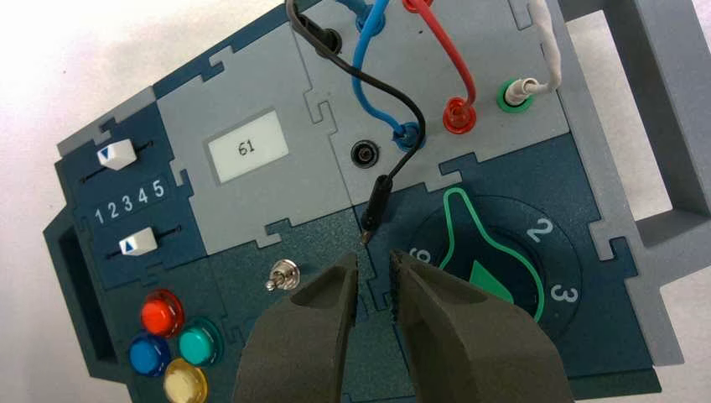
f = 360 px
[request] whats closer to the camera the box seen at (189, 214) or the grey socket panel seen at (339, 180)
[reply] the grey socket panel
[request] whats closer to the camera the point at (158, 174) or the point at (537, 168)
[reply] the point at (537, 168)
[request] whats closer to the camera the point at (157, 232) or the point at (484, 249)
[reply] the point at (484, 249)
